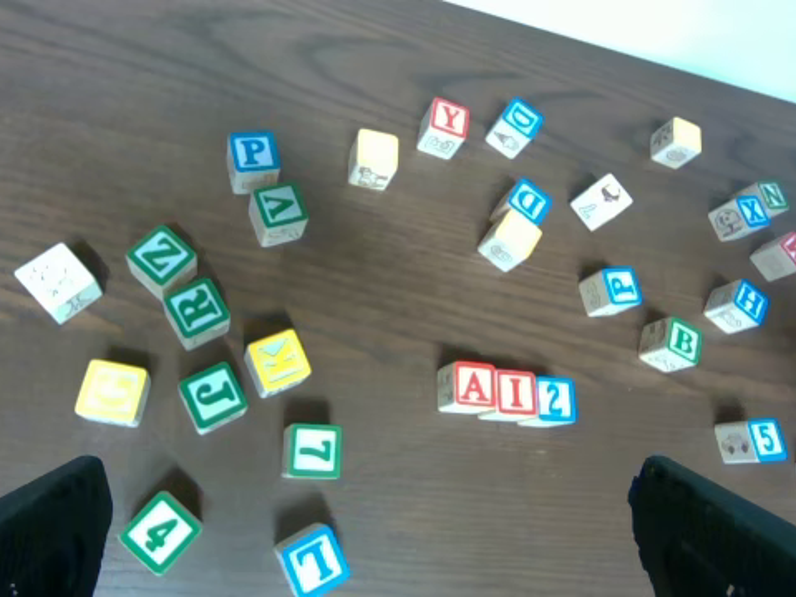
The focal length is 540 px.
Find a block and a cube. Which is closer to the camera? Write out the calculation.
Block: pixel (55, 276), depth: about 29.9 cm
Cube: pixel (276, 206), depth: about 35.0 cm
Depths: 29.9 < 35.0
Closer: block
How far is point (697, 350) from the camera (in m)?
0.41
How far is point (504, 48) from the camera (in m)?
0.50
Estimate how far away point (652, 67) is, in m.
0.55
